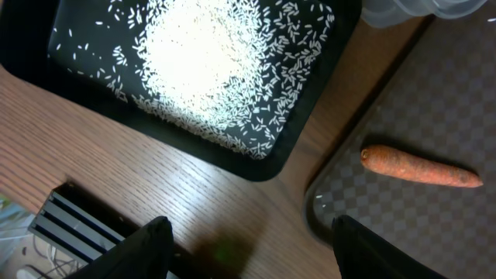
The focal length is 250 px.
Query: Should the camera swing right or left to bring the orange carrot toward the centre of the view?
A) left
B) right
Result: B
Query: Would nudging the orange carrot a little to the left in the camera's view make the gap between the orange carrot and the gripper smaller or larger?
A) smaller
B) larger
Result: A
